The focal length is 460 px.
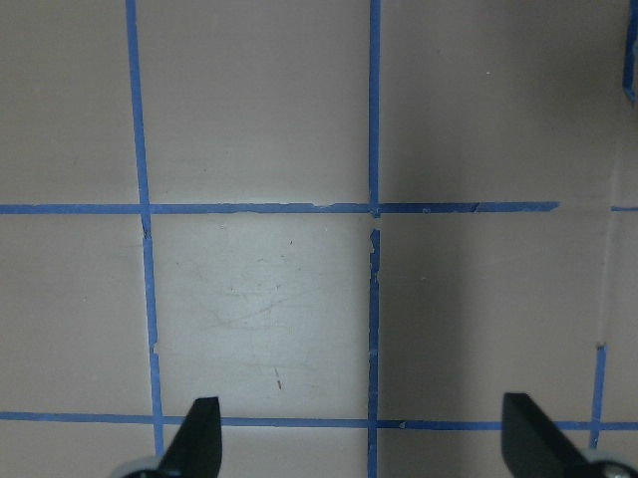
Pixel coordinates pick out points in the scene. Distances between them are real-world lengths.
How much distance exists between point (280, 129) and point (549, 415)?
0.417m

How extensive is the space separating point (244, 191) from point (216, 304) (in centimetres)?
12.4

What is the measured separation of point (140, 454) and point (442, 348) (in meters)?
0.360

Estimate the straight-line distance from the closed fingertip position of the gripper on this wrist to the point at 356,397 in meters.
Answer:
0.363

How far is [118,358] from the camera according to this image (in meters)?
0.508

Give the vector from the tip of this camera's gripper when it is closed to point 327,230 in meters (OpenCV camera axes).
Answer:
(-0.006, -0.068, 0.316)

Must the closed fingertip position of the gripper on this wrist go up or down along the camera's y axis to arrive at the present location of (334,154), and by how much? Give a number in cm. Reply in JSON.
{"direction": "up", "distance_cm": 14.4}

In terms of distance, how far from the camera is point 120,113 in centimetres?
46.7

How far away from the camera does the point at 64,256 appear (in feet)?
1.616

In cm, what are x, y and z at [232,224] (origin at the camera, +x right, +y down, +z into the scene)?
(-9.2, -1.7, 48.0)

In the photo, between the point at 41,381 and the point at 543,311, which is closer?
the point at 543,311

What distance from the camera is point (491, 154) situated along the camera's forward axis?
45.9 centimetres

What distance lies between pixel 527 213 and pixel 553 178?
0.042 m

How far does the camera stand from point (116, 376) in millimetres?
512

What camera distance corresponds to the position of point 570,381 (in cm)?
49.2

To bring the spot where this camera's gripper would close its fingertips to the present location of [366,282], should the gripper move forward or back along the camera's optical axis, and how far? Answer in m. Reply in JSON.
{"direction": "forward", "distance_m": 0.324}

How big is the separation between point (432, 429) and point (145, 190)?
40.0cm

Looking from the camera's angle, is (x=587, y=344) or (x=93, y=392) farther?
(x=93, y=392)

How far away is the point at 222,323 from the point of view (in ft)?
1.629

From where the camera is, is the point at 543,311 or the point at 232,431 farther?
the point at 232,431

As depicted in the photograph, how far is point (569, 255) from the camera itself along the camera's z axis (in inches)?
18.55

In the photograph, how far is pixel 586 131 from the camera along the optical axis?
452 mm

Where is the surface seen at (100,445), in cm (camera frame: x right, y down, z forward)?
(-25.2, 23.4, 52.6)

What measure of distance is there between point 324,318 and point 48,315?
0.301 meters

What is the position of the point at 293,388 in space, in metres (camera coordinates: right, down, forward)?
(-0.031, 0.162, 0.505)
